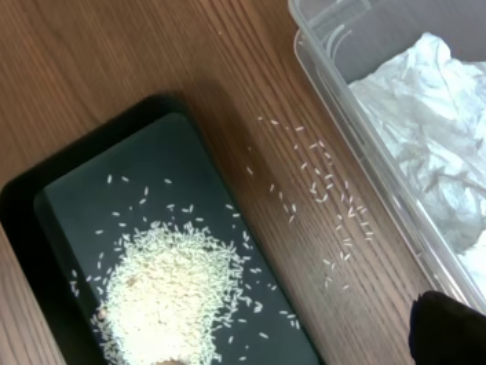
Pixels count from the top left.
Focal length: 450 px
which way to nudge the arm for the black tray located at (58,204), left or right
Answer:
left
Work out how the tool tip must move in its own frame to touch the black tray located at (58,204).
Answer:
left by 5.1 inches, down by 6.0 inches, forward by 10.8 inches
